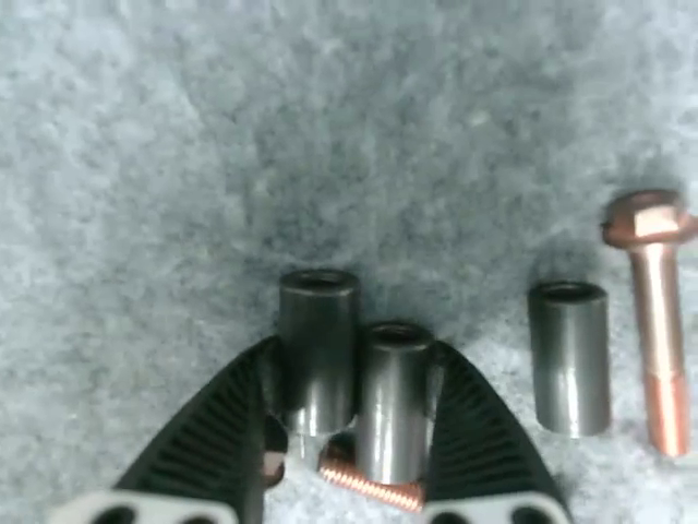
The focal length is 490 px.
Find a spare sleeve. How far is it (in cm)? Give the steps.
Pixel: (567, 356)
Endpoints: (567, 280), (572, 437)
Span in pixels = √((572 - 567)² + (437 - 280)²) = 157 px
Real span ≈ 4.0 cm
Distance from the camera = focal length × real span / span in pixels = 490 × 4.0 / 157 = 12.5 cm
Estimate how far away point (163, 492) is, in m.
0.080
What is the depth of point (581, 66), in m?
0.124
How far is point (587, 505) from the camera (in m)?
0.157
